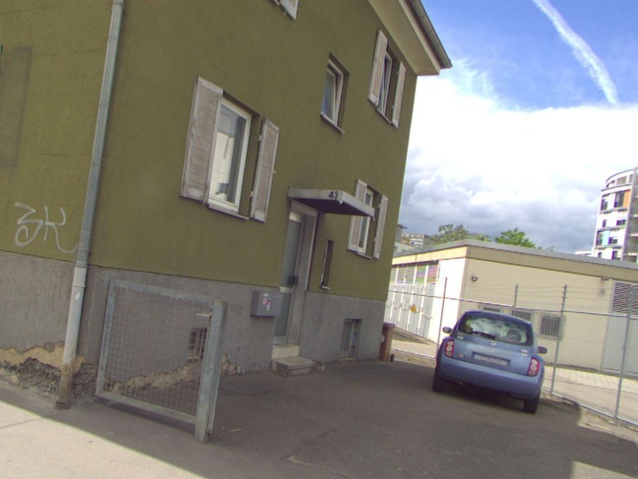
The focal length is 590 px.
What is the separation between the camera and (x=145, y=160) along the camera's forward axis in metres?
5.74

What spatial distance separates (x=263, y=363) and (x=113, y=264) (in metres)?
3.69

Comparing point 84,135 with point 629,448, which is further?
point 629,448

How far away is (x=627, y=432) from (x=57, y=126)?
33.9ft

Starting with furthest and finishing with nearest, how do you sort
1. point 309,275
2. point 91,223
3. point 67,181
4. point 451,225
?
point 451,225, point 309,275, point 67,181, point 91,223

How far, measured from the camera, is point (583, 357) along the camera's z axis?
2407cm

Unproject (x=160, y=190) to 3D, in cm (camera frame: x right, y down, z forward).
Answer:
(-165, -50, 601)

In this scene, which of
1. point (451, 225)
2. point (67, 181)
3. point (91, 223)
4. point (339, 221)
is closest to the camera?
point (91, 223)

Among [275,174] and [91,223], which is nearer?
[91,223]

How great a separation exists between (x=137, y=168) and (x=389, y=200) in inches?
331

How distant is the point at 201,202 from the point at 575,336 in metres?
21.1

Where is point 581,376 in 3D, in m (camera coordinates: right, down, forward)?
(8.75, 4.54, 21.44)

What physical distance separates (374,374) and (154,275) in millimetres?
6253

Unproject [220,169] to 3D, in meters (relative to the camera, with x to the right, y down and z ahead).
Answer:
(-1.26, -0.87, 7.47)

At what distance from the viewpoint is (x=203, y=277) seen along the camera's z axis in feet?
22.5

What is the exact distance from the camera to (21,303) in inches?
221

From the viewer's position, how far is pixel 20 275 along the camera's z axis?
5.69m

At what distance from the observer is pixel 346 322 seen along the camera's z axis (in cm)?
1198

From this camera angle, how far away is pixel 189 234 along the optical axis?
6539 millimetres

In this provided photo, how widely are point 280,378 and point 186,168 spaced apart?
3.63 m

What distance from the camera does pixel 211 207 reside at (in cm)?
687

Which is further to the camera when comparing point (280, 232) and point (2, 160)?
point (280, 232)

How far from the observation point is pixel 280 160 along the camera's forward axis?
8.48 m
